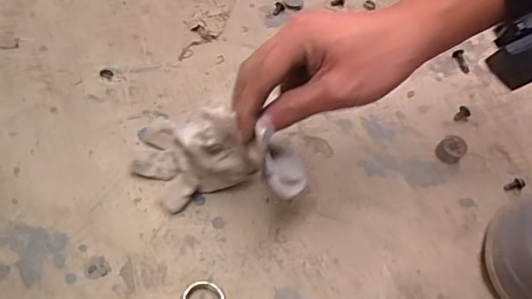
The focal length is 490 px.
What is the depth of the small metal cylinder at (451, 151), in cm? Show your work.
Edge pixels: (461, 138), (440, 161)
Real size ≈ 2.8 cm
Size in the image = sqrt((461 - 440)^2 + (161 - 138)^2) = 31 px
Depth = focal length * real size / size in the image = 490 * 2.8 / 31 = 44.3 cm
